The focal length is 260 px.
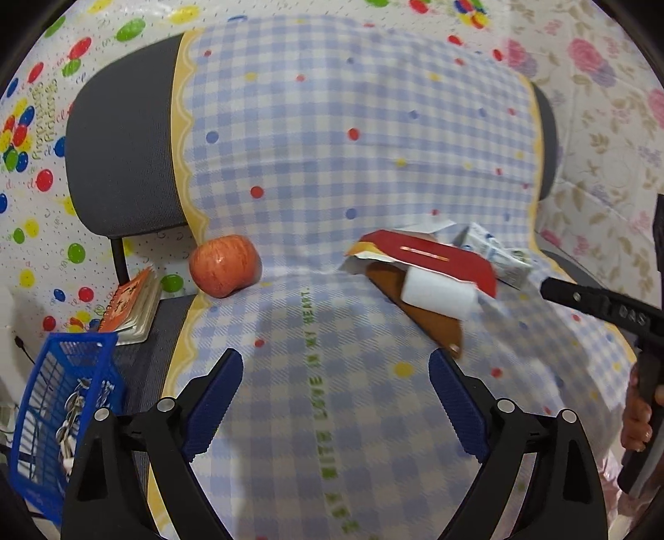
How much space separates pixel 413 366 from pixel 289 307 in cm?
13.6

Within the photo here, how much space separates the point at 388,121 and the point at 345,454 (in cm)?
32.9

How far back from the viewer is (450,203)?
1.094 feet

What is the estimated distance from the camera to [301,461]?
136 millimetres

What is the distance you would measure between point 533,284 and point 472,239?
5.07 inches

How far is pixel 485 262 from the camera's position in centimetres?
25.6

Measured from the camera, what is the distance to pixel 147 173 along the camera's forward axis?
0.717 ft

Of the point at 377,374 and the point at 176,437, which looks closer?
the point at 176,437

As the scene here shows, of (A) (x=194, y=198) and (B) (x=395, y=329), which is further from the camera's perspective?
(A) (x=194, y=198)

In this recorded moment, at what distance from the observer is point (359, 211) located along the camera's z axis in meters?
0.31

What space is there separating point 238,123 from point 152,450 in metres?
0.28

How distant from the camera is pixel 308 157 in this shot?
0.837 feet

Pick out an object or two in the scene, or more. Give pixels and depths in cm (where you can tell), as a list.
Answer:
- white milk carton (497, 257): 28.5 cm
- notebook (133, 308): 21.5 cm
- apple (224, 266): 25.3 cm
- blue basket (59, 406)
- white block (440, 295): 21.9 cm

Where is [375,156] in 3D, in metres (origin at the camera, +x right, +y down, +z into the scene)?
(0.049, -0.149, 0.274)

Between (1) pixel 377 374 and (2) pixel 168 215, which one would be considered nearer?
(1) pixel 377 374

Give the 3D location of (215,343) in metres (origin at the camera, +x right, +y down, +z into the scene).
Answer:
(-0.114, 0.058, 0.222)

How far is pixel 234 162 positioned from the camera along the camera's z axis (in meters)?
0.24

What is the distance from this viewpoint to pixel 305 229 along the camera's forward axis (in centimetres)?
30.3
